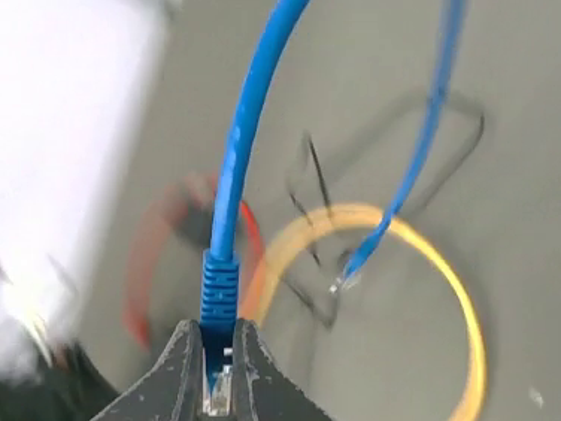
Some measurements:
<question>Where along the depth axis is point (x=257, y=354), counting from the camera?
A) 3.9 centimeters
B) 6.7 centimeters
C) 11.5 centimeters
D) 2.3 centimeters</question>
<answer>C</answer>
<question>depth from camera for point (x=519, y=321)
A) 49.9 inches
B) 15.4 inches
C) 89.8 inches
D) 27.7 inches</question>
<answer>B</answer>
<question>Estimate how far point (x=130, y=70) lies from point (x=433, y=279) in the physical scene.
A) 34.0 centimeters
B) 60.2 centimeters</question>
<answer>B</answer>
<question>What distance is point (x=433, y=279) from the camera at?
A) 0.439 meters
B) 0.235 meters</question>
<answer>A</answer>
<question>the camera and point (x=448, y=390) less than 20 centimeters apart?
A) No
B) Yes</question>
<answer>A</answer>
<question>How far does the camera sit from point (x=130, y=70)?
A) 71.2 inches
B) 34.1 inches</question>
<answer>B</answer>
